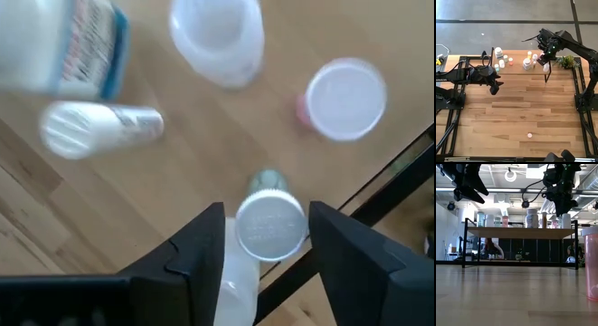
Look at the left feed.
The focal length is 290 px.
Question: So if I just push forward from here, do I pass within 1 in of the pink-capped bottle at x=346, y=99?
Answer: No

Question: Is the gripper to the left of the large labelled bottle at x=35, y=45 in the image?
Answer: No

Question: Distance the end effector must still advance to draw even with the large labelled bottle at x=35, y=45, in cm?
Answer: 0.8 cm

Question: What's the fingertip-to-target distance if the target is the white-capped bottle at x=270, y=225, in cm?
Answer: 0.5 cm

